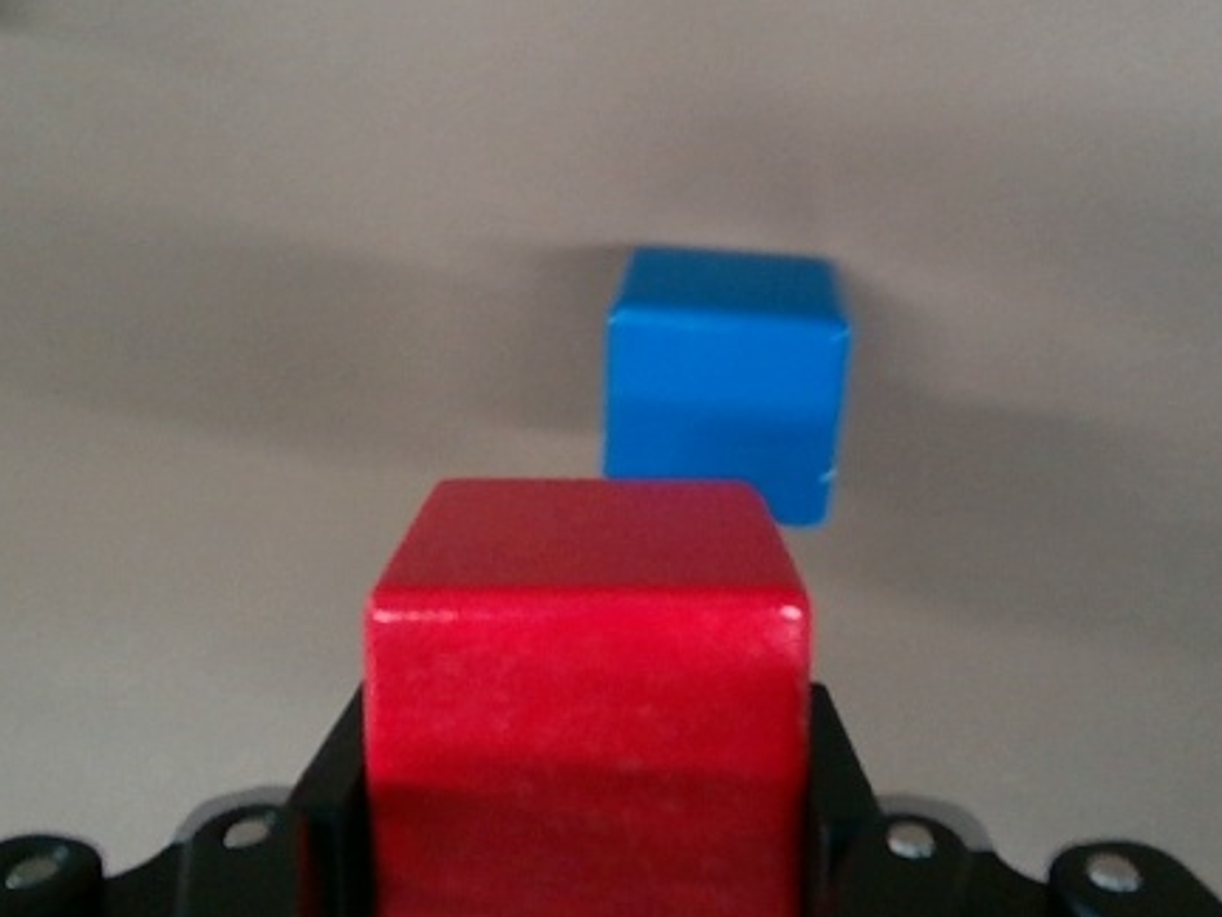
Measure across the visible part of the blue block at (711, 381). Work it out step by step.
Physical size ~ 4.9 cm
Endpoints: (609, 370), (845, 396)
Size in the image = sqrt((845 - 609)**2 + (396 - 370)**2) = 237 px
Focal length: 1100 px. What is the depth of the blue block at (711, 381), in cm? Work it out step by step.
Depth = focal length * physical size / size in the image = 1100 * 4.9 / 237 = 22.7 cm
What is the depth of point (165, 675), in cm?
32.1
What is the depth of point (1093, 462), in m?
0.282
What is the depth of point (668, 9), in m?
0.247
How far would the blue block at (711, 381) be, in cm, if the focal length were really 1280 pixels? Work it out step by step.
Depth = focal length * physical size / size in the image = 1280 * 4.9 / 237 = 26.5 cm
